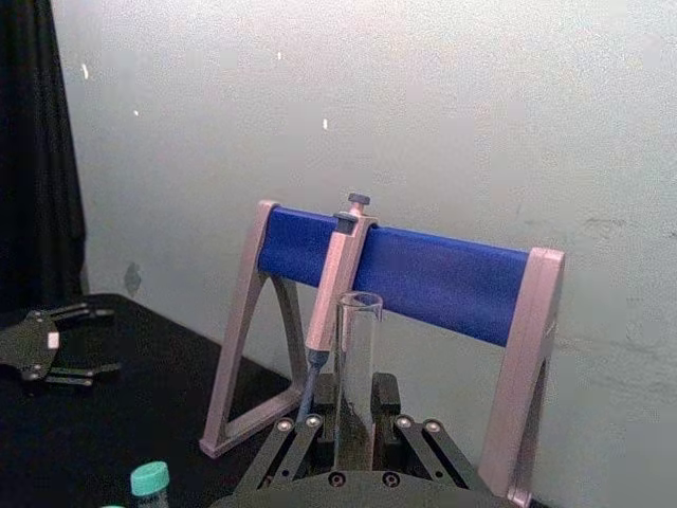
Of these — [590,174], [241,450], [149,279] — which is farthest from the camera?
[149,279]

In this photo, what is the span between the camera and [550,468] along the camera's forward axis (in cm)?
40.8

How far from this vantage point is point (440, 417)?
0.474 meters

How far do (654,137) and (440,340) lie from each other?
0.268m

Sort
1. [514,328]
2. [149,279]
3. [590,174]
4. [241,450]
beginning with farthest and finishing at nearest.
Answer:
[149,279] → [241,450] → [590,174] → [514,328]

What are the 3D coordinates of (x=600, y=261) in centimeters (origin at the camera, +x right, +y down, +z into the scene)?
(22.9, 0.7, 35.8)

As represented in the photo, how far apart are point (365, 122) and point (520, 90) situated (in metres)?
0.167

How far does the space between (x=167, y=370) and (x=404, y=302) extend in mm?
428

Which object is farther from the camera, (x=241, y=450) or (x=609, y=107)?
(x=241, y=450)

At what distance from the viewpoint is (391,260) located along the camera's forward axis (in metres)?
0.349

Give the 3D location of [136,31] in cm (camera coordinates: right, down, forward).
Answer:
(-34.2, -38.3, 70.8)

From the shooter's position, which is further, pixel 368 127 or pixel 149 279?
pixel 149 279

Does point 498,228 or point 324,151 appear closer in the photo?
point 498,228

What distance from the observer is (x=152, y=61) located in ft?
2.285

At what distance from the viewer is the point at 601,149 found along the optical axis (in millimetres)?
344

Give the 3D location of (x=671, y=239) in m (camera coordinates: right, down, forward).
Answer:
(0.266, -0.012, 0.328)

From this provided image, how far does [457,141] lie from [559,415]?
28.4cm

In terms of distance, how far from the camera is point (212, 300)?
70.6 cm

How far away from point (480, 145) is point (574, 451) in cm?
30.6

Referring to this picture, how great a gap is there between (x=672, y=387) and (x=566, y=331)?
86 millimetres

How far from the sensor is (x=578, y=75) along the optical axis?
1.132ft

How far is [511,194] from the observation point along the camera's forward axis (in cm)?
39.3

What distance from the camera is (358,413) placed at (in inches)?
5.56
